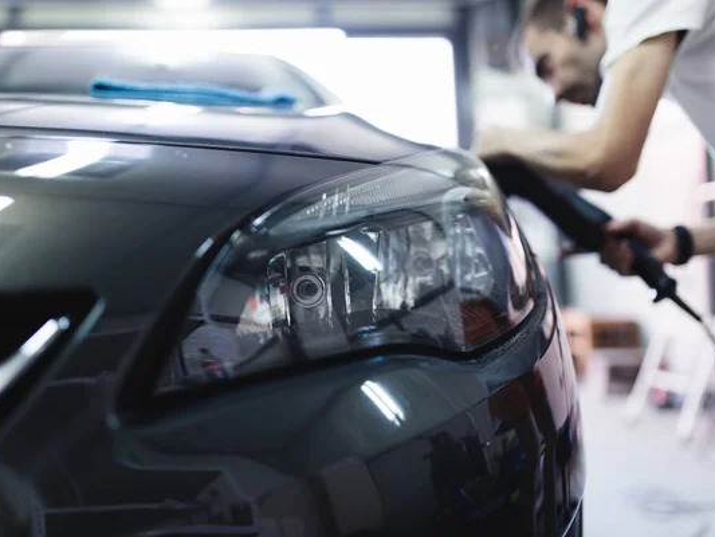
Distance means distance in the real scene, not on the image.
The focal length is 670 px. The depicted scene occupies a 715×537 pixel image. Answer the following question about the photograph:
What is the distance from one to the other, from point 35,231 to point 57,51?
1.18 metres

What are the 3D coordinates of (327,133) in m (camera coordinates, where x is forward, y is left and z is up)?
(0.79, 0.04, 0.16)

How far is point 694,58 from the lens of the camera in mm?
1197

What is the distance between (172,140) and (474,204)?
1.05 ft

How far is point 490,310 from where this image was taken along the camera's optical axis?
25.4 inches

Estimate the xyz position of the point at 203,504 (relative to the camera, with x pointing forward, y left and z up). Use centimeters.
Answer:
(46, 11, -16)

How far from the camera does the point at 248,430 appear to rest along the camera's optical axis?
1.61ft

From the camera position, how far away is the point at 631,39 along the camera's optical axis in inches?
42.2

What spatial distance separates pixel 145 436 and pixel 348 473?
148 millimetres

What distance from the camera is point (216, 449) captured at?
48 cm

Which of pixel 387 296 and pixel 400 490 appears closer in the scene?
pixel 400 490

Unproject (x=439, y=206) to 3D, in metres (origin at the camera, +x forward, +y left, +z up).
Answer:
(0.66, -0.08, 0.06)

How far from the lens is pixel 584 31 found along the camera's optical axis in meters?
1.35

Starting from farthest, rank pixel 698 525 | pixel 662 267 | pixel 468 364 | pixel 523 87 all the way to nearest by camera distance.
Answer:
pixel 523 87
pixel 698 525
pixel 662 267
pixel 468 364

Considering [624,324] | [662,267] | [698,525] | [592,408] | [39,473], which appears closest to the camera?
[39,473]

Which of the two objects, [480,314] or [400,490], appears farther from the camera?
[480,314]

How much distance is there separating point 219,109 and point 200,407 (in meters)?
0.53

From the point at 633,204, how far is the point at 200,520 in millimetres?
4864

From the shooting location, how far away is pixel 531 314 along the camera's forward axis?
0.71 meters

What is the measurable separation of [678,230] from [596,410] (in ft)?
7.07

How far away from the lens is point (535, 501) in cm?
58

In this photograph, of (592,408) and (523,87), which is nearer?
(592,408)

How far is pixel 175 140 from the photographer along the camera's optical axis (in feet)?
2.27
